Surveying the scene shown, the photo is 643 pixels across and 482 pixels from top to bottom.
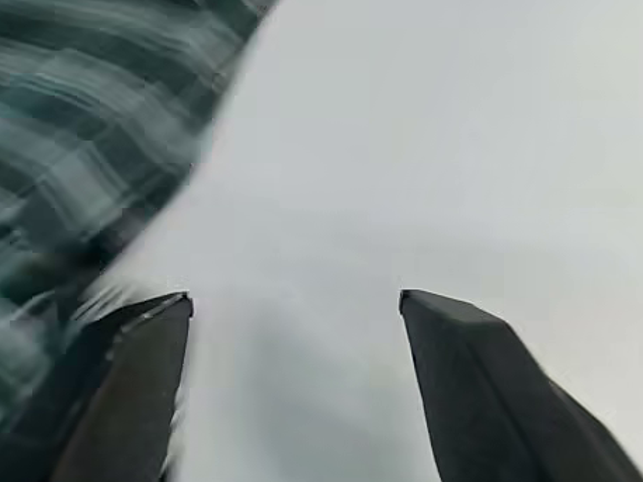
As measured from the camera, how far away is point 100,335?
64 millimetres

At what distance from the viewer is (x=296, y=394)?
134mm

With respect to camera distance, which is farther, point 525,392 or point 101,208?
point 101,208

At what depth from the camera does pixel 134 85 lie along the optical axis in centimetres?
20.2

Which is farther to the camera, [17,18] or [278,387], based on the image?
[17,18]

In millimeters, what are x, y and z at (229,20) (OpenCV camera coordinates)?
(-45, -105, 218)

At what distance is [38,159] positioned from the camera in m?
0.19

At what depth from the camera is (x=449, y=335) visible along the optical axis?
0.07m

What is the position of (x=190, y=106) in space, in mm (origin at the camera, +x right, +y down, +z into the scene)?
(-62, -62, 205)

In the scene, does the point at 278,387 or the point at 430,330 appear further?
the point at 278,387

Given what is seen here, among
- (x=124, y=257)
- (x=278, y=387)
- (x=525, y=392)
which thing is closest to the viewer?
(x=525, y=392)

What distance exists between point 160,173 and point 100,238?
40 millimetres

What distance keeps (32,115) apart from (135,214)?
7.3 cm

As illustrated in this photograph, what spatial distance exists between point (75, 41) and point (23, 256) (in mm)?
114

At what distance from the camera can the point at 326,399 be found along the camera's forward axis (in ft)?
0.43

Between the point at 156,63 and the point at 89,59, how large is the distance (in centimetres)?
3.7

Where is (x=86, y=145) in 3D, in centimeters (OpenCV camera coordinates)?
(-10.6, -4.3, 19.2)

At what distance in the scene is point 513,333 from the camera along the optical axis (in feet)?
0.23

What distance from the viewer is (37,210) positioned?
182 millimetres

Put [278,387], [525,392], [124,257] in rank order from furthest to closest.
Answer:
[124,257] > [278,387] > [525,392]

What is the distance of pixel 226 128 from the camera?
0.21 metres

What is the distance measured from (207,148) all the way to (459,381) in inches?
6.77
